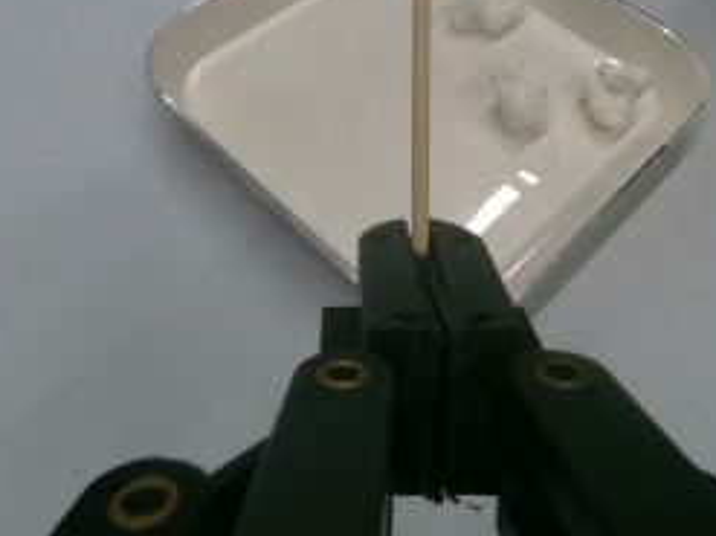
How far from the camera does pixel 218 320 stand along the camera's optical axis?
0.181 m

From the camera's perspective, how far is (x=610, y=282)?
0.631 feet

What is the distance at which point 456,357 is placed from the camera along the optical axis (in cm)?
7.9

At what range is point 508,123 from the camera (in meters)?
0.208

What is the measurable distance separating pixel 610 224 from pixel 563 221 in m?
0.016

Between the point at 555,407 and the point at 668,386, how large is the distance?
0.427ft

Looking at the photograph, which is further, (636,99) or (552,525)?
(636,99)

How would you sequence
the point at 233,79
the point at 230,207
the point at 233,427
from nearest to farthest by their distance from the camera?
the point at 233,427
the point at 230,207
the point at 233,79

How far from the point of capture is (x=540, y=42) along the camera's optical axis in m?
0.238

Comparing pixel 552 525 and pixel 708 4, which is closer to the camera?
pixel 552 525

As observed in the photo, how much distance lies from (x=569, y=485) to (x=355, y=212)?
147mm

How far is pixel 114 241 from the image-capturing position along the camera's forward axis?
19.2cm

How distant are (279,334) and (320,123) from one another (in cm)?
7.8

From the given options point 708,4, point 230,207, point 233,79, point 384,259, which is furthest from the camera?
point 708,4

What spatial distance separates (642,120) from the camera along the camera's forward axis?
0.220m

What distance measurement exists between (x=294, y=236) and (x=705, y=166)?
143mm

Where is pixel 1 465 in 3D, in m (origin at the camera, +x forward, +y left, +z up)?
(0.160, 0.090, -0.050)

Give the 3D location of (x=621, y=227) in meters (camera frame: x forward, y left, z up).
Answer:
(0.202, -0.085, 0.013)

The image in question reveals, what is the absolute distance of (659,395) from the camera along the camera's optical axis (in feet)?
0.579

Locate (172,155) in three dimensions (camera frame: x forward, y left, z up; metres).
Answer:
(0.208, 0.062, 0.038)

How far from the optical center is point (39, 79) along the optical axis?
0.729 ft

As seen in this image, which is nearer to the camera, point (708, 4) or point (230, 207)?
point (230, 207)

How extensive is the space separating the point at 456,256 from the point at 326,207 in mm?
109
